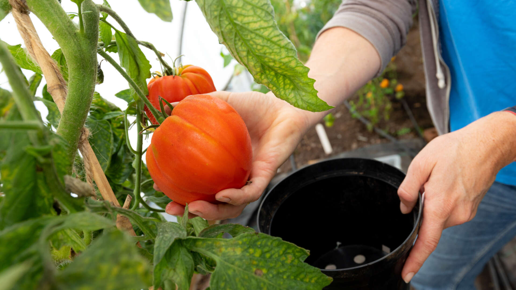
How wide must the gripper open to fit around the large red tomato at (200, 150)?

It measures about 10.1 centimetres.

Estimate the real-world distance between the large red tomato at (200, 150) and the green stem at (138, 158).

Estimated: 7.7 centimetres.

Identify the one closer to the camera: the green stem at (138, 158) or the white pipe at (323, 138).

The green stem is in front.

